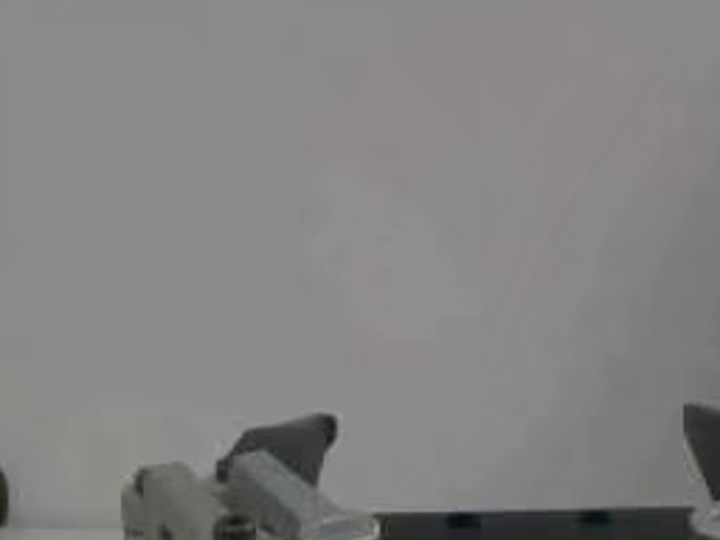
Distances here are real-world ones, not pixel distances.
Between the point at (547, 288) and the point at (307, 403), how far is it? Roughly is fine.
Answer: 0.18m
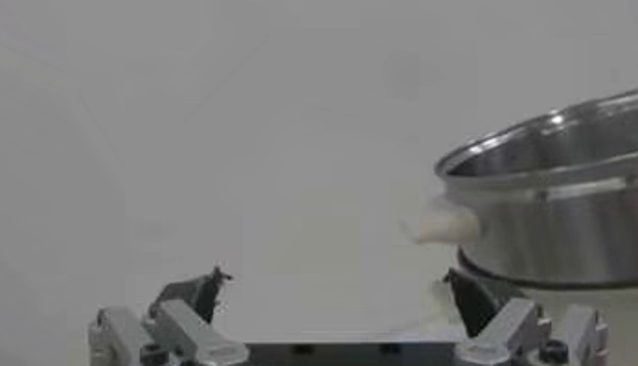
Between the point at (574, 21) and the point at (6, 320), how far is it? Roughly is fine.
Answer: 0.66m
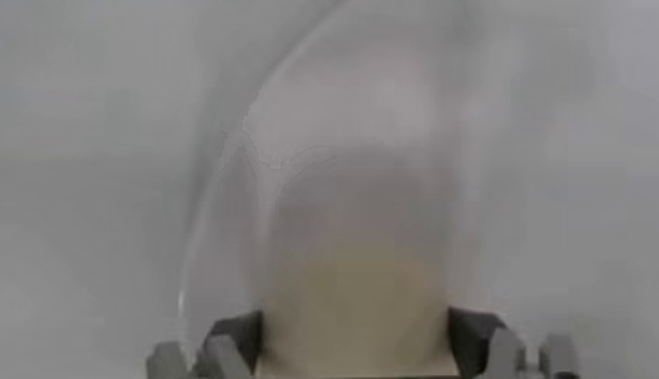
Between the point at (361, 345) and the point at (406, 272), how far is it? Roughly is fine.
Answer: 0.04m
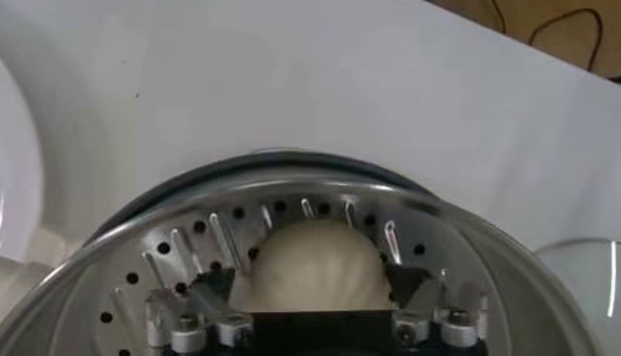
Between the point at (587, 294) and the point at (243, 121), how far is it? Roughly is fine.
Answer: 0.40m
